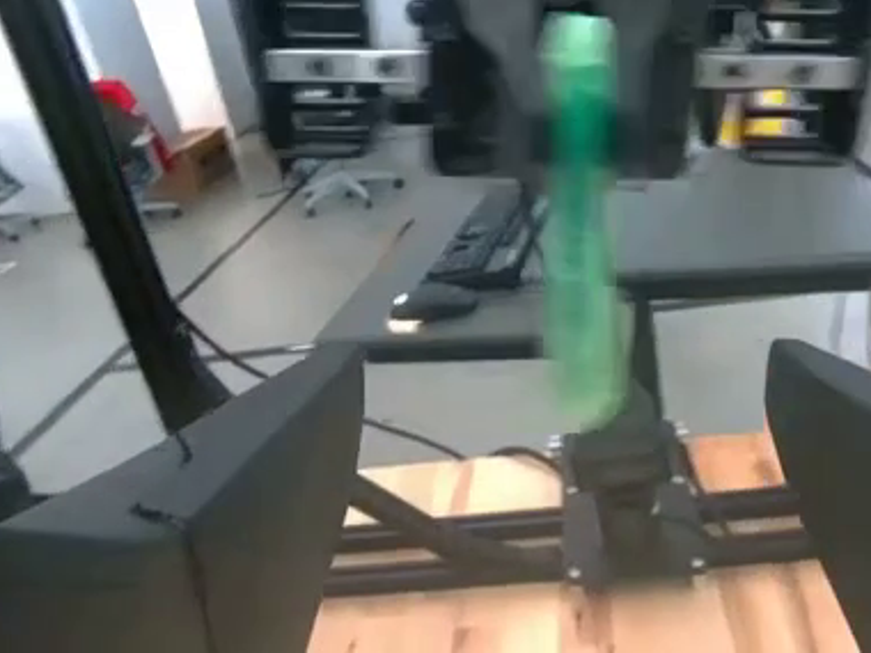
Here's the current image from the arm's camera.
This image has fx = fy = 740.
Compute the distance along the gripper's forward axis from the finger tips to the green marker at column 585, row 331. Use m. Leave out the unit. 0.041
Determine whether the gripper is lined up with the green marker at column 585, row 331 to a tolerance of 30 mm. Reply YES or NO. YES
